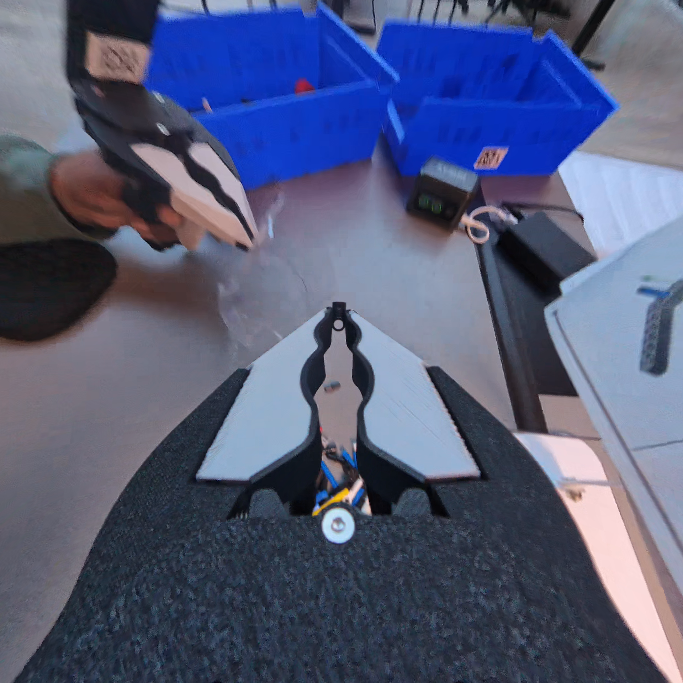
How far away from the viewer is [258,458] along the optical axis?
0.067 metres

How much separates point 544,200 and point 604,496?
0.412 metres

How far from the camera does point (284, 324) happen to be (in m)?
0.293

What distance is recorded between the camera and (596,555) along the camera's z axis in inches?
9.46

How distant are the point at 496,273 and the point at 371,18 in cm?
315.5

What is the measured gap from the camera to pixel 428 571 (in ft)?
0.151

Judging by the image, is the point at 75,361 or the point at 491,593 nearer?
the point at 491,593

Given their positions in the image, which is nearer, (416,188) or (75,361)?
(75,361)

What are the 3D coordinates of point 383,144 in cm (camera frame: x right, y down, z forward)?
(6.8, -31.9, 46.5)

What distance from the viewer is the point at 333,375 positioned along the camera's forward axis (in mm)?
293

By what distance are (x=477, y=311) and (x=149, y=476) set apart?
0.354m

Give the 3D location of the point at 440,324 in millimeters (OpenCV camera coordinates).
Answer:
(115, -20, 331)

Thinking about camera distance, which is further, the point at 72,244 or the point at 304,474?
the point at 72,244

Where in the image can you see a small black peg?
(338, 308)

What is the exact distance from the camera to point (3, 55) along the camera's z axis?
163.5 centimetres

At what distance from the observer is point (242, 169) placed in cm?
36.1

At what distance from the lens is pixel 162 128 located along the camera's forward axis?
21.7 centimetres

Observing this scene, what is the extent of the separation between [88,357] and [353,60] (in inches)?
20.00
